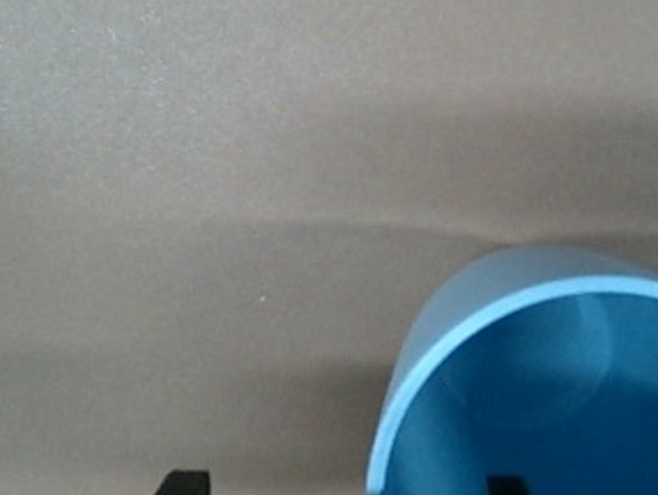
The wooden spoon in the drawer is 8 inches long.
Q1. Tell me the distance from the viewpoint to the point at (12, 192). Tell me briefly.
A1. Maybe 0.254 metres.

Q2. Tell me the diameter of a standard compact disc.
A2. A standard compact disc is 12 centimeters in diameter.

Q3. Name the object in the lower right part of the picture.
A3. A blue cup

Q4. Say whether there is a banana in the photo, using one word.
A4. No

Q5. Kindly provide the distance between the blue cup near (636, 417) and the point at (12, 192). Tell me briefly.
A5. roughly 0.179 metres

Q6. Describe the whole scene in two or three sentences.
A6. A blue cup, partly cut off by the frame, is seen with its open end facing the camera against a plain brownish-grey surface. The surface has soft shadows and a faint crease across it. Two small black tips, probably the gripper's, poke in at the bottom edge.

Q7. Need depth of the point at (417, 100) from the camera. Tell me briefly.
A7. Looks like 0.240 metres.

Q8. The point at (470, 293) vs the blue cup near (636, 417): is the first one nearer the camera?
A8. Yes.

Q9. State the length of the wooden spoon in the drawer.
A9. The wooden spoon in the drawer is 8 inches long.

